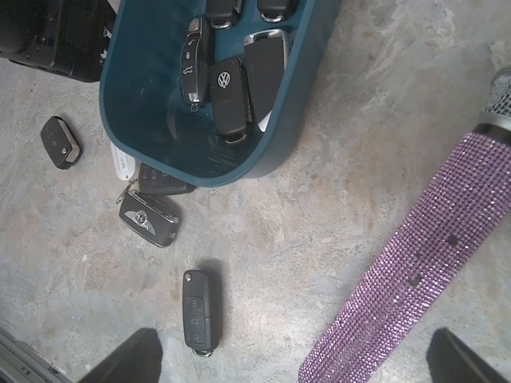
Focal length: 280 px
Distance the end effector must still advance to come level with the box at (150, 47) in centimeters?
21.5

Distance the end effector must still advance to come level with the purple glitter microphone at (443, 241) in centimeters?
6.0

Looking at the image, is the purple glitter microphone at (443, 241) situated on the gripper's left or right?
right

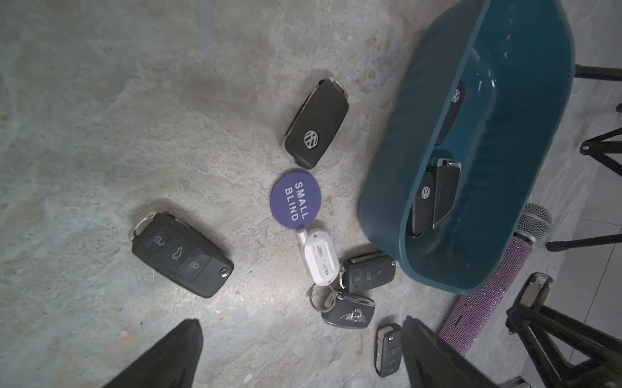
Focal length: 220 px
Distance the end effector must still advance to come level with the winged-badge fob at (350, 310) in centimeters?
8.6

Distance the end effector must still advance to come level with the black flip fob at (181, 250) in centimeters?
5.3

Looking at the image, is the white tag at (319, 260) situated on the gripper's left or right?
right

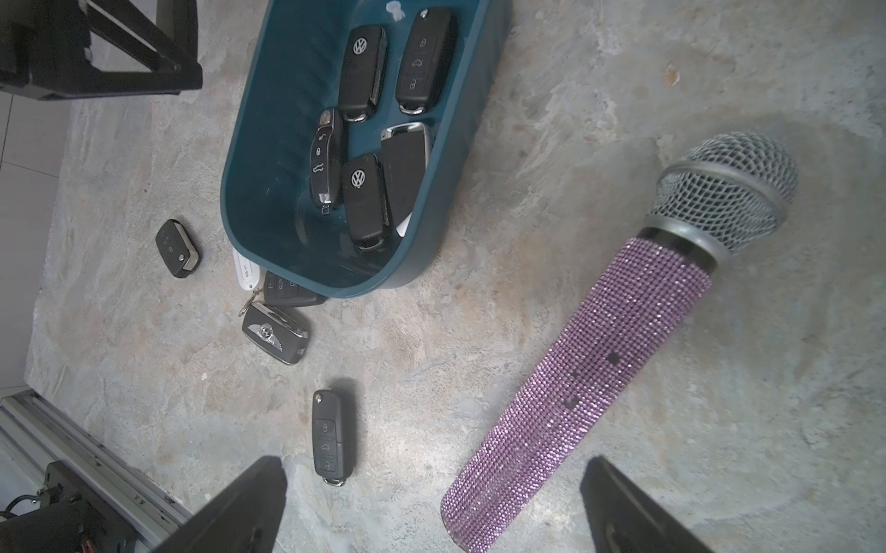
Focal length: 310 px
Distance the end effector must still advance to come level with the purple glitter microphone at (598, 355) in centimeters?
6.1

Looking at the image, is the purple glitter microphone at (598, 355) situated on the gripper's left or right?
right

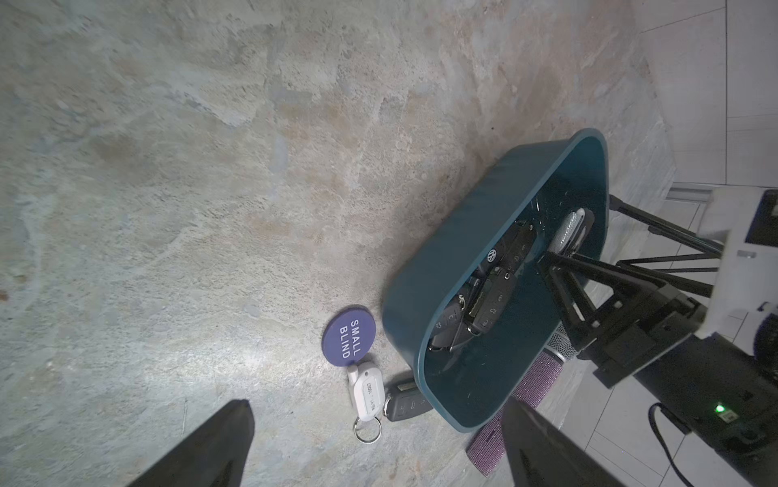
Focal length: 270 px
Distance the end effector must still advance to come level with the purple disc marked SMALL BLIND at (349, 339) in centimeters?
10.1

Looking at the image, is the purple disc marked SMALL BLIND at (349, 339) situated on the gripper's left or right?
left

